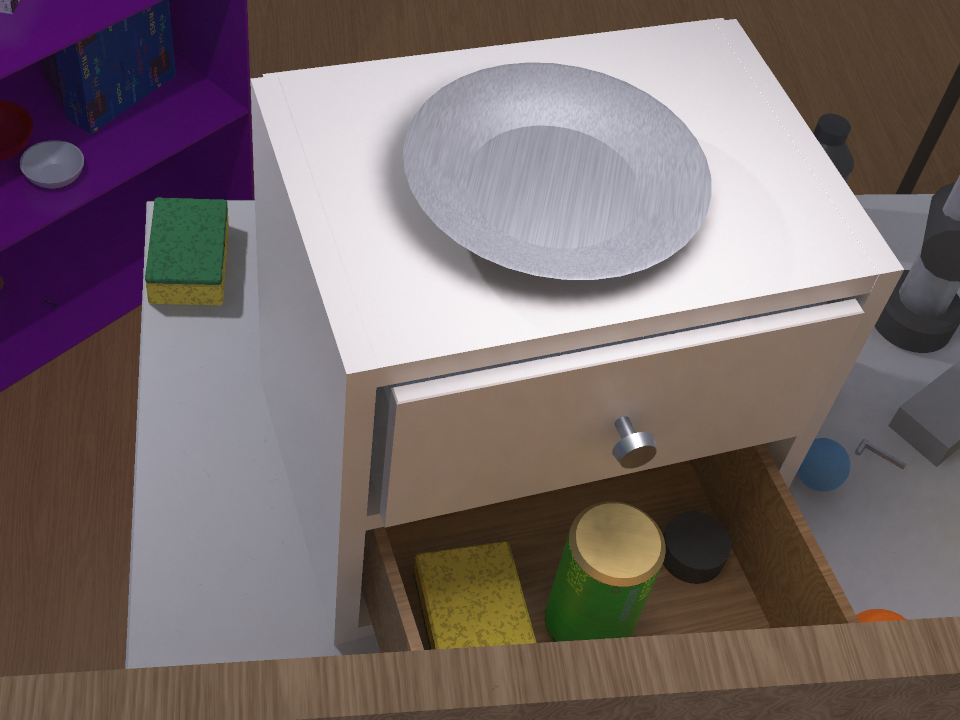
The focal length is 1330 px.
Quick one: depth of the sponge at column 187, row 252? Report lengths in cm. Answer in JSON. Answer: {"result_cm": 115.5}
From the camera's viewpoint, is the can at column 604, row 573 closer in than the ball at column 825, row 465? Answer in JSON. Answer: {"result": true}
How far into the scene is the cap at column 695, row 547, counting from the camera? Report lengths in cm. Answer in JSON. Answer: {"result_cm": 101.3}
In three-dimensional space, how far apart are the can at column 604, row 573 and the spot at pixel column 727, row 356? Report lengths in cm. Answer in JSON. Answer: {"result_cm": 17.1}
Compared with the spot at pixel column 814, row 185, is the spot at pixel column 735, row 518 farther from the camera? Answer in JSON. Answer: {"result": true}
